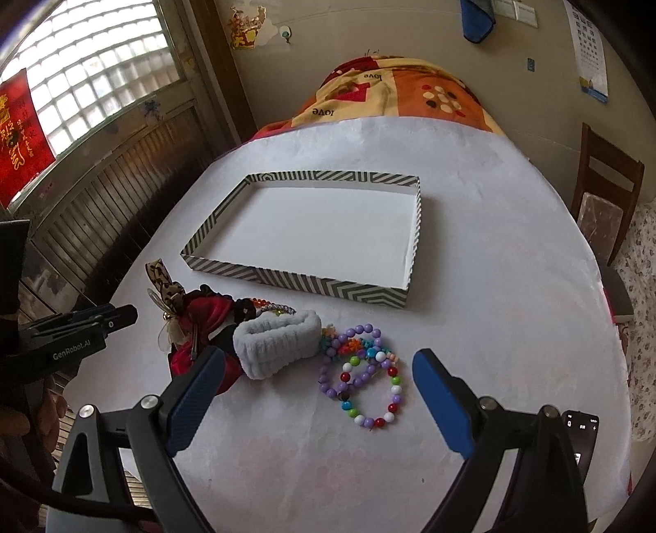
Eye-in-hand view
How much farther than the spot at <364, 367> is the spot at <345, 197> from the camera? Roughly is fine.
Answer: 177 millimetres
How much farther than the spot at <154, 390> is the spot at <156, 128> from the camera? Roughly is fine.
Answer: 237 millimetres
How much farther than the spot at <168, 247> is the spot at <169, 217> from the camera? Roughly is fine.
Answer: 73 millimetres
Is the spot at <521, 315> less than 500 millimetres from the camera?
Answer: yes
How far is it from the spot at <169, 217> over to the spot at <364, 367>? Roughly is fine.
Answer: 533 millimetres
